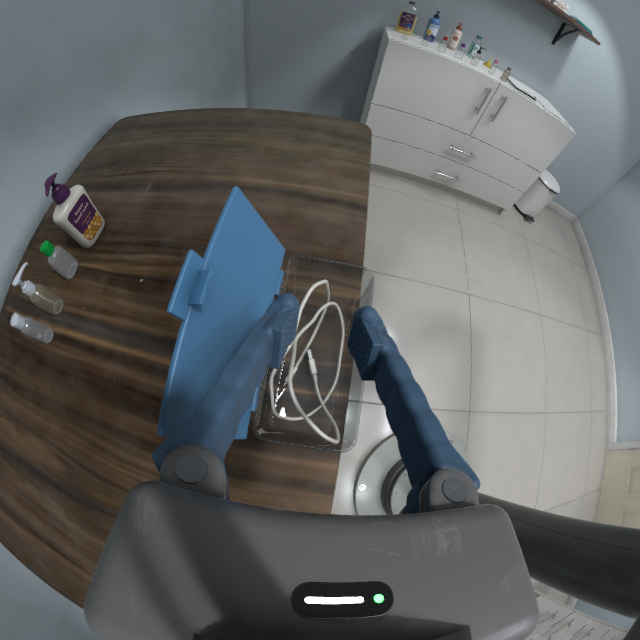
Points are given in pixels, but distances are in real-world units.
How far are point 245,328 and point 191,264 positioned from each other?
0.068 m

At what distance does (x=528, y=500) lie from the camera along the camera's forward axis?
38.09 inches

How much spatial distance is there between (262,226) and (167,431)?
0.166 meters

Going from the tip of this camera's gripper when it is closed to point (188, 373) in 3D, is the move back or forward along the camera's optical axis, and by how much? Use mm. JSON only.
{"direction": "back", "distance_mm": 33}

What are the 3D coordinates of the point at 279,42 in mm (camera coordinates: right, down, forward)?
(-238, -1629, 1021)

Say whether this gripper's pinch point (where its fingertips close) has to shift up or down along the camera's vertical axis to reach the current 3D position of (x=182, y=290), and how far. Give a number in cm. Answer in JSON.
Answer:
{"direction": "up", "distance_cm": 1.9}

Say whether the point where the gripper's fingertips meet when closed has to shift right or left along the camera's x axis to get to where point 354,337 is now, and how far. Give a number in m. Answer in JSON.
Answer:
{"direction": "right", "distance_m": 0.018}

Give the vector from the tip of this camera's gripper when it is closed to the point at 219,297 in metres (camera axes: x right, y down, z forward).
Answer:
(-0.068, -0.017, -0.007)

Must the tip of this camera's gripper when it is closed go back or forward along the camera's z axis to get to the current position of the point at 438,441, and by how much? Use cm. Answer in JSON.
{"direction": "back", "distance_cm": 9.0}

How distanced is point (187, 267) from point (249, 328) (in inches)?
2.90

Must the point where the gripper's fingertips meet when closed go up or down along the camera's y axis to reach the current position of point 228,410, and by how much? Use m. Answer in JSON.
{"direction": "down", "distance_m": 0.029}

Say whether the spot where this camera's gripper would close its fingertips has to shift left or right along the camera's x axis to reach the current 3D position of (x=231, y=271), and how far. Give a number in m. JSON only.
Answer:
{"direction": "left", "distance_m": 0.063}

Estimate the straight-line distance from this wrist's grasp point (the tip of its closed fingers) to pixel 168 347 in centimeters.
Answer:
26.8

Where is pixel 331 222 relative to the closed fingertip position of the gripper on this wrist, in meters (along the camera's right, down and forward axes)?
(0.016, -0.161, 0.254)

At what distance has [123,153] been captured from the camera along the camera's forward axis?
457mm

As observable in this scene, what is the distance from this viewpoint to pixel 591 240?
1.519 m

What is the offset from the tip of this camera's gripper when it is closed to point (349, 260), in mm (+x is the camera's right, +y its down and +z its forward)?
(42, -92, 234)

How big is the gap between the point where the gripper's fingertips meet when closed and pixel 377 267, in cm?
117.2

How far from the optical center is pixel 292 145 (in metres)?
0.491

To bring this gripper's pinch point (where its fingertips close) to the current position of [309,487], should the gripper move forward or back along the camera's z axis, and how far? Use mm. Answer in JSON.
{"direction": "forward", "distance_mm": 126}
